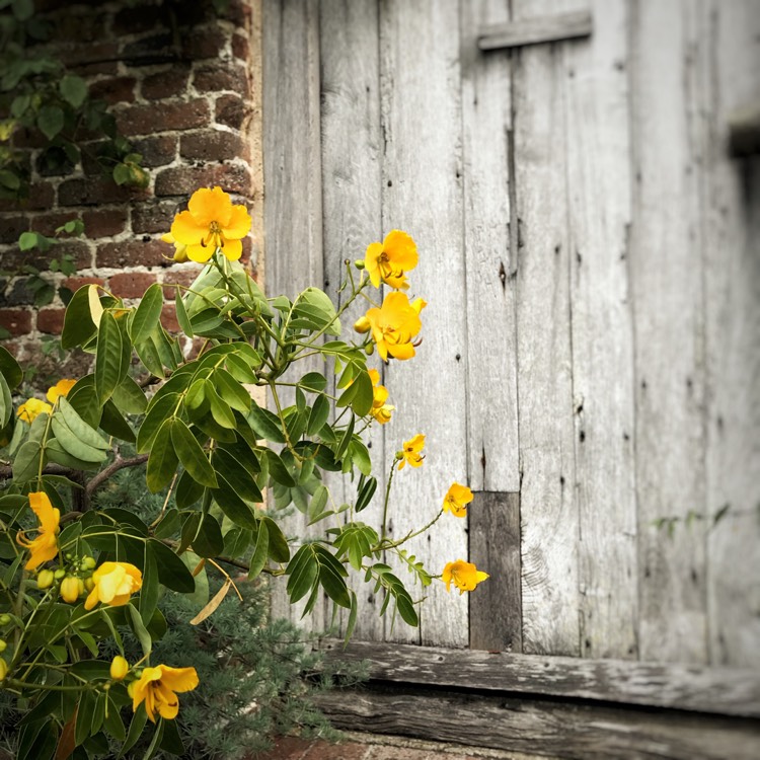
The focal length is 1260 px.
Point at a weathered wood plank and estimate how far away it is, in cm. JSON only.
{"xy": [501, 568], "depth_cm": 277.0}
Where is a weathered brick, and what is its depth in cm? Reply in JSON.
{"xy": [203, 179], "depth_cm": 301.4}
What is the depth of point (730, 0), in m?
1.466
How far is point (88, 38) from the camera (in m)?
3.160
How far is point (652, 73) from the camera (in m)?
1.571
